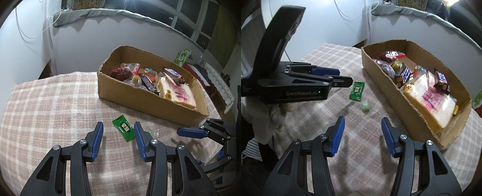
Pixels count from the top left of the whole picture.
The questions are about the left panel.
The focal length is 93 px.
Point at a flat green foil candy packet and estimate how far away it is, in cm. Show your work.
Pixel: (124, 130)
Edge pixels: (116, 117), (132, 139)
Span in pixels = √((132 − 116)² + (139 − 117)²) = 27 px
Physical span ≈ 4.8 cm
Depth = focal length × physical span ÷ span in pixels = 93 × 4.8 ÷ 27 = 16.5 cm
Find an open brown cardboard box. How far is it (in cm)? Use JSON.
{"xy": [150, 105], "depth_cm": 15.8}
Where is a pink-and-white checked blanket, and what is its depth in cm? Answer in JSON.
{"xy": [45, 98], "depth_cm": 16.6}
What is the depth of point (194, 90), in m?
0.21
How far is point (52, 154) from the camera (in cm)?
5.3
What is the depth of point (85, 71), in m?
0.68
